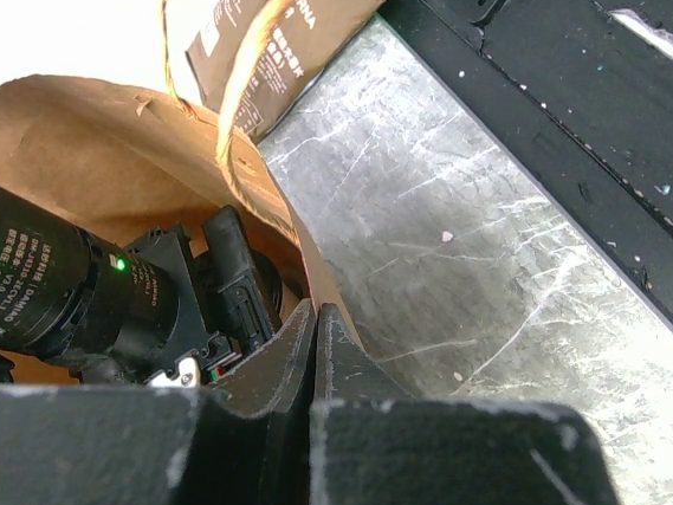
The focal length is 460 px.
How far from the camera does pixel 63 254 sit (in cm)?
17.4

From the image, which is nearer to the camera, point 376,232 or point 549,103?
point 549,103

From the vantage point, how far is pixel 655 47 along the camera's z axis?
258mm

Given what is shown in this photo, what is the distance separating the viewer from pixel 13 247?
0.516ft

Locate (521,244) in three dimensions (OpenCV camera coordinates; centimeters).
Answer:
(12.6, -0.6, 31.5)

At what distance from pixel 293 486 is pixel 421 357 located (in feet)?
1.021

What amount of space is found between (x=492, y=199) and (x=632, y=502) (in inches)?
8.08

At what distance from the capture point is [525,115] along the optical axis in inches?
12.40

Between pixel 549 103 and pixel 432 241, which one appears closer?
pixel 549 103

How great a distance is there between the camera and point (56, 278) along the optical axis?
17.1cm

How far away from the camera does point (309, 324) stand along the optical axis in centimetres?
12.1

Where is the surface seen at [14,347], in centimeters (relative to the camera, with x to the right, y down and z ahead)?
(-12.1, 3.5, 17.2)

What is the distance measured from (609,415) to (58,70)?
68.8 centimetres

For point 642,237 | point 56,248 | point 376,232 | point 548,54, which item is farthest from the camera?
point 376,232

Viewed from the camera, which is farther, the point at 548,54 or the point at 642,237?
the point at 548,54

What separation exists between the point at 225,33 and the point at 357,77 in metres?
0.194

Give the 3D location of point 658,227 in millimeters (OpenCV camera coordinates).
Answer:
(184, -14, 260)

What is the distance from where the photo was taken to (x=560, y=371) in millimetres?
295

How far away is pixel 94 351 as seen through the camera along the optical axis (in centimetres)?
19.2

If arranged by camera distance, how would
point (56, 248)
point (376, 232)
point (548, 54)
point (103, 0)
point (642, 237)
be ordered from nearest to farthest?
1. point (56, 248)
2. point (642, 237)
3. point (548, 54)
4. point (376, 232)
5. point (103, 0)

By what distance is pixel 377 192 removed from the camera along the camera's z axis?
405 mm

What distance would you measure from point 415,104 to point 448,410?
372 millimetres

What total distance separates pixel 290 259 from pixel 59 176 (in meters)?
0.140
